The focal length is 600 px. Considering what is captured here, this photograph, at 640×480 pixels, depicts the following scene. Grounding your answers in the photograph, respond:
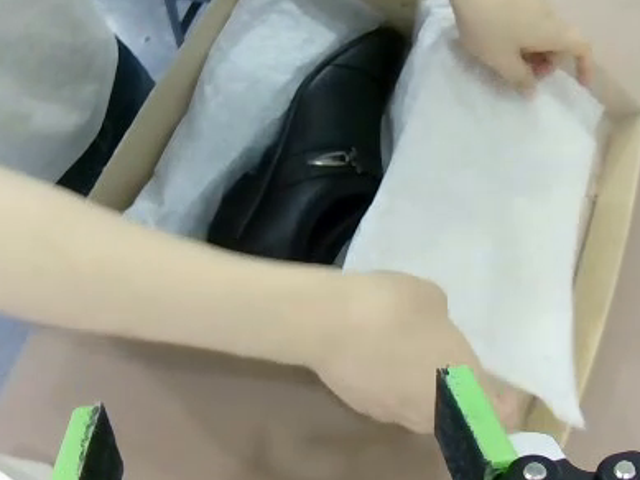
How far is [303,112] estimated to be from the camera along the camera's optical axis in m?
0.492

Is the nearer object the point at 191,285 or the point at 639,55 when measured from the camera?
the point at 191,285

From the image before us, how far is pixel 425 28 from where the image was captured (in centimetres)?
47.4

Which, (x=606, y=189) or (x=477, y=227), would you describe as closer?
(x=477, y=227)

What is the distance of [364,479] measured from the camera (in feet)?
1.534

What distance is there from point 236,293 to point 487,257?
0.238 meters

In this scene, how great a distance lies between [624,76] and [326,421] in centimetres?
46.9

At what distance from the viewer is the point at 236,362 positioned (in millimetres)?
512

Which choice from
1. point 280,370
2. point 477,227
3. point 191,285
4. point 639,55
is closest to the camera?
point 191,285

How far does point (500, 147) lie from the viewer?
0.475 m

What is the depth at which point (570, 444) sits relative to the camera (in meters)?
0.460

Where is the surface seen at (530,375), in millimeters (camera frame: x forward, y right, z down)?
(457, 171, 110)

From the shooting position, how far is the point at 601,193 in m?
0.528

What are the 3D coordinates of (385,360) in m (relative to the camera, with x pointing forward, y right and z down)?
(0.308, 0.035, 0.063)

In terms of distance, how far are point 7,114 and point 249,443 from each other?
378 mm

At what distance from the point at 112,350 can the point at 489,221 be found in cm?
35.1

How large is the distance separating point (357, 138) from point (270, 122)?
0.245 ft

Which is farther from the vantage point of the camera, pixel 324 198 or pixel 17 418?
pixel 17 418

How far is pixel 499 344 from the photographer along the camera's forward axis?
457 mm

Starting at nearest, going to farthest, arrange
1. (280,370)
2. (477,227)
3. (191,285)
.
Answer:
(191,285) → (477,227) → (280,370)

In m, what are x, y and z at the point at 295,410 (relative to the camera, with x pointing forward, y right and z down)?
(0.493, -0.019, 0.144)

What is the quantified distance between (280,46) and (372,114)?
0.104m

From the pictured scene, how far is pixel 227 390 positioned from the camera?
503 millimetres
